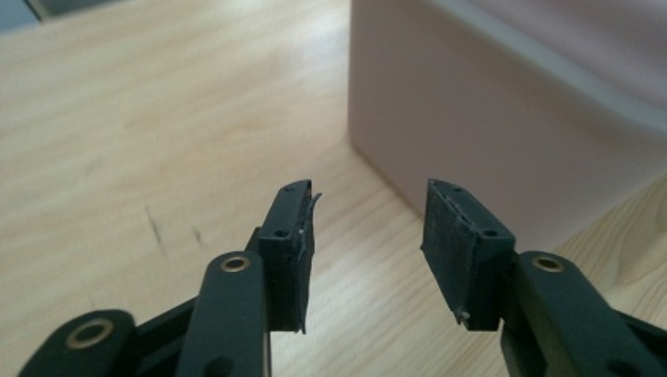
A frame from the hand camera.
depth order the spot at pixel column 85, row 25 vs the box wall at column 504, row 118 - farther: spot at pixel column 85, row 25
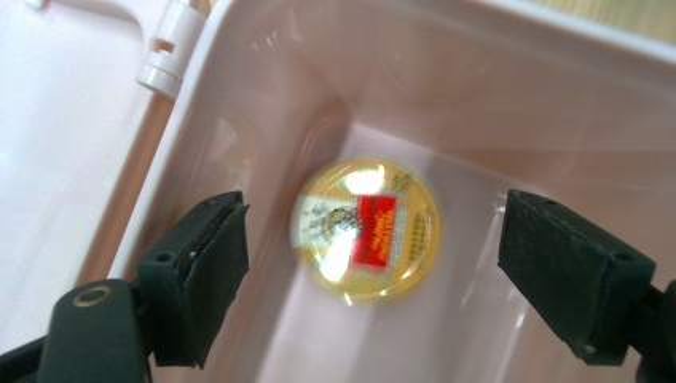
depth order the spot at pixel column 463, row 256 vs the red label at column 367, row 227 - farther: spot at pixel column 463, row 256
